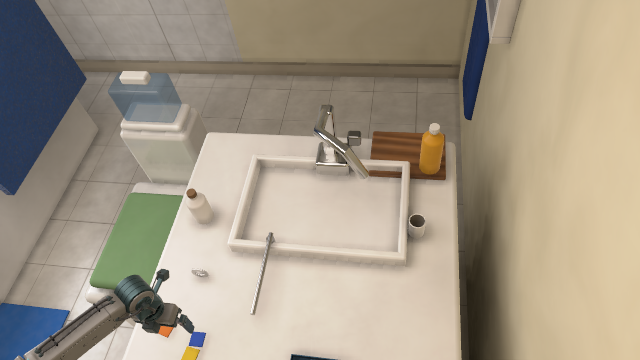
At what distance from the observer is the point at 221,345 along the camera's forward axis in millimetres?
1429

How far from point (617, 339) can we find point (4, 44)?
2.78 m

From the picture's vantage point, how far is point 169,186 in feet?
7.82

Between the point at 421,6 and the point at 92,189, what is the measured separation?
2391 mm

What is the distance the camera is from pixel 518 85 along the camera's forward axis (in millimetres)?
1527

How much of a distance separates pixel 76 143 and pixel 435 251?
2596 millimetres

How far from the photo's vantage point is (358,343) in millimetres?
1389

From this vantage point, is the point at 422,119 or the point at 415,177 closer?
the point at 415,177

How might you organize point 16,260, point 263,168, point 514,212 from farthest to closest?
1. point 16,260
2. point 263,168
3. point 514,212

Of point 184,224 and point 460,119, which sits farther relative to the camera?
point 460,119

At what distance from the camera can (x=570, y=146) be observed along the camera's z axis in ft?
3.36

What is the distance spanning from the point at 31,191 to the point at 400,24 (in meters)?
2.48

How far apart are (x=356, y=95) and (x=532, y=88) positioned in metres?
1.98

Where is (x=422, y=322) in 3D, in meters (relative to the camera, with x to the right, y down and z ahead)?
(0.308, 0.428, 1.406)

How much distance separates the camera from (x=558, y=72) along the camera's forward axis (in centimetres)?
113.3

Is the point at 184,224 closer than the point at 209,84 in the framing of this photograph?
Yes

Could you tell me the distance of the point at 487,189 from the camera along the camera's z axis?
1.96 metres

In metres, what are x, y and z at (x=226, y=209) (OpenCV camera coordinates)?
(-0.345, 0.109, 1.724)

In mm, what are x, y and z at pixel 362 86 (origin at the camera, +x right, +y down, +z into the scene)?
(302, -665, 3326)

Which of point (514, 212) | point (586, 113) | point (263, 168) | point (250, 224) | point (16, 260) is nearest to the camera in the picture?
point (586, 113)

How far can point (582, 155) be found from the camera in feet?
3.13

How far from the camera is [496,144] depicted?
1829 mm

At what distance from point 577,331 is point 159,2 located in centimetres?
311.6
